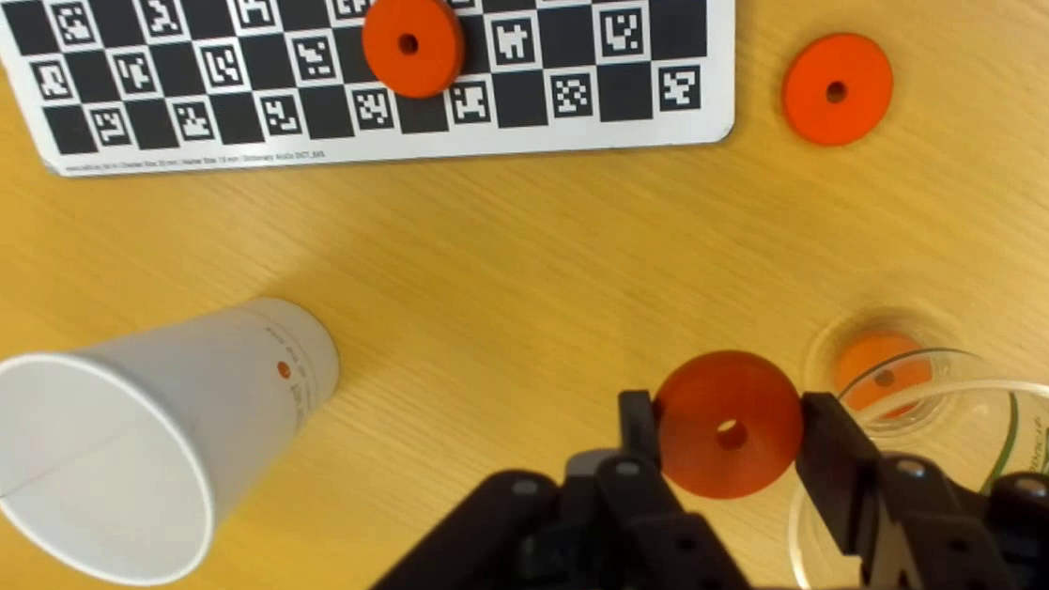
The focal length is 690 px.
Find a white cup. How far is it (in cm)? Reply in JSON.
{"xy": [245, 376], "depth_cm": 26.0}
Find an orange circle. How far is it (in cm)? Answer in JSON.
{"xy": [728, 470], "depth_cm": 16.0}
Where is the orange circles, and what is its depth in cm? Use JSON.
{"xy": [858, 353], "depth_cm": 27.6}
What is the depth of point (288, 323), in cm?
30.1
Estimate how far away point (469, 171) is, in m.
0.283
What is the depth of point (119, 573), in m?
0.249
